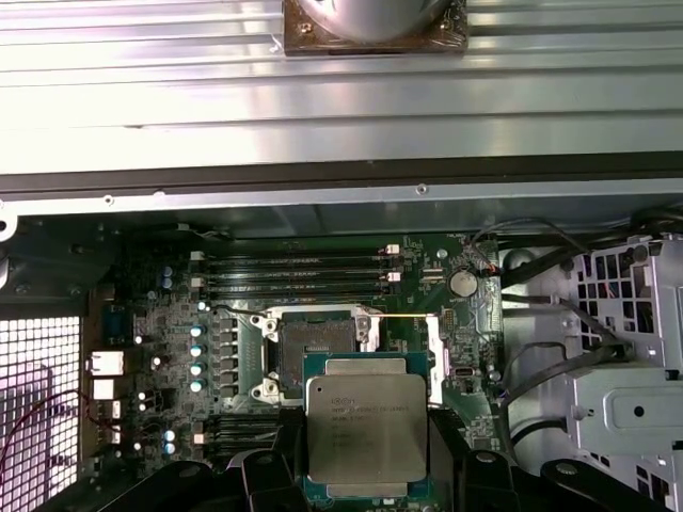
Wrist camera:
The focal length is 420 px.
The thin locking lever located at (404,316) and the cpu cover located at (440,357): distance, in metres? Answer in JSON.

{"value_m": 0.040}

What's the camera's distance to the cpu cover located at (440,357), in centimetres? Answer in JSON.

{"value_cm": 31.6}

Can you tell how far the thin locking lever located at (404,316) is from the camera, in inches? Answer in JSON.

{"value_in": 12.8}

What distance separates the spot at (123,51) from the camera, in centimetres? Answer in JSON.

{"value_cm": 36.3}

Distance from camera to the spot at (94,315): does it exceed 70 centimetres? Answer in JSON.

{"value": false}

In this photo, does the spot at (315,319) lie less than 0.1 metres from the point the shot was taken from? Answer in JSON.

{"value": false}

